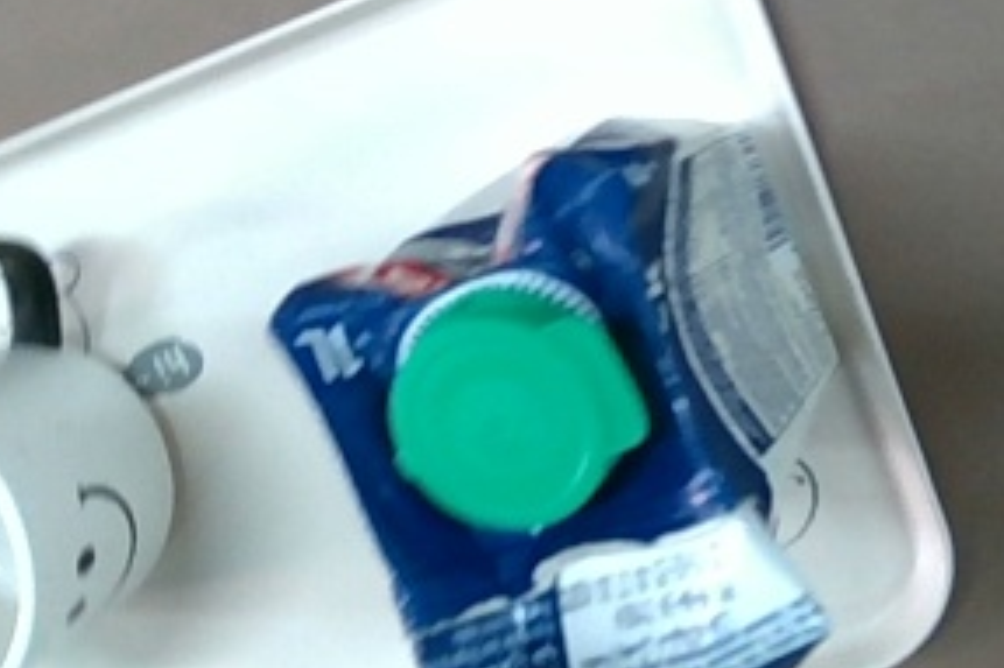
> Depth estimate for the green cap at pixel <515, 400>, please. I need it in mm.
177 millimeters.
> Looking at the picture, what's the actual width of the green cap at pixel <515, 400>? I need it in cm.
3.3 centimeters.
